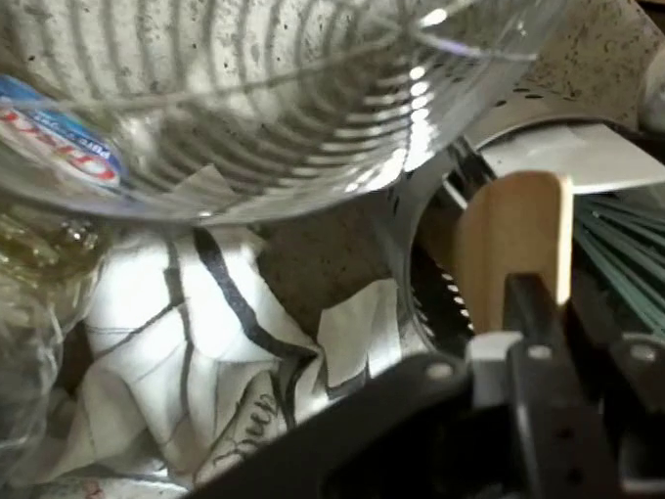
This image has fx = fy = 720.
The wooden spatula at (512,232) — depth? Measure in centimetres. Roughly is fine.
15 centimetres
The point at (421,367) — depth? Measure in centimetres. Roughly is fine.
12 centimetres
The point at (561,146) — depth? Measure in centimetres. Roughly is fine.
23 centimetres
